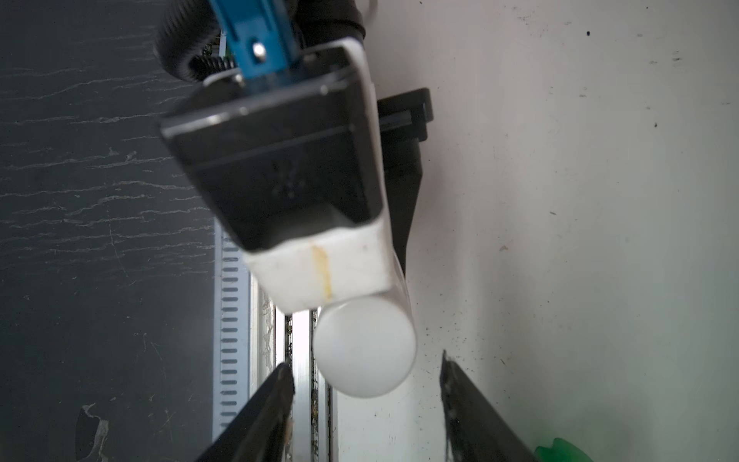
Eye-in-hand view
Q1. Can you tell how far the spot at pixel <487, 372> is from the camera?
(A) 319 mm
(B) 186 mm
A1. A

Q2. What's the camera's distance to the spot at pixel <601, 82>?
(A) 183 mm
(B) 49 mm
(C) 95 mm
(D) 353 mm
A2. D

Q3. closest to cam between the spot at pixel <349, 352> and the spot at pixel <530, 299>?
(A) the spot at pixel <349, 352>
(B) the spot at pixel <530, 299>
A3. A

